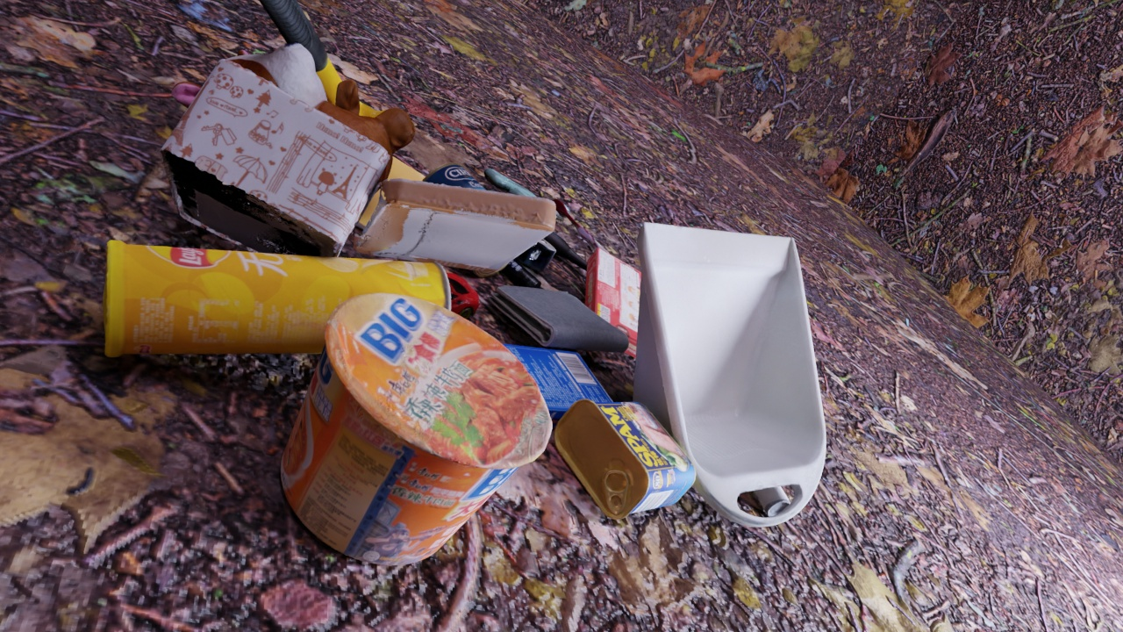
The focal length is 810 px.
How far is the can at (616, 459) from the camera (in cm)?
69.3
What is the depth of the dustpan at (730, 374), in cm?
77.9
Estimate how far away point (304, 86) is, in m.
0.717
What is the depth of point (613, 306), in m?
0.959
